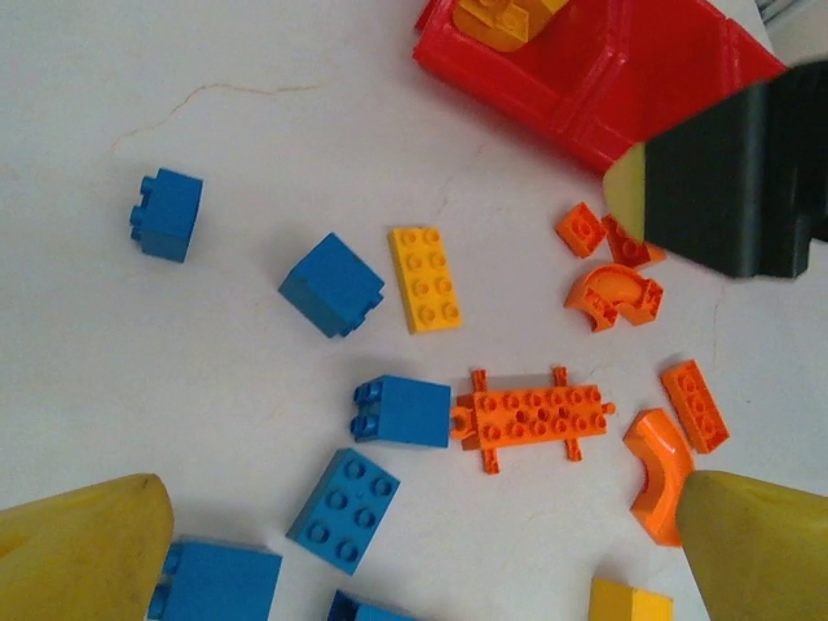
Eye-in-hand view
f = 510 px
Exercise: find the lateral displacement from the fingertips to the orange studded plate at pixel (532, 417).

right by 2.6 inches

Exercise: find the lateral displacement from the fingertips to the orange arch.

right by 6.3 inches

Exercise: find the lateral displacement from the fingertips to the blue bricks.

left by 1.7 inches

What's the approach distance from the fingertips to the orange studded plate?

approximately 6.8 inches

How far does the hand need to go straight ahead to be even with the orange arch?

approximately 7.5 inches

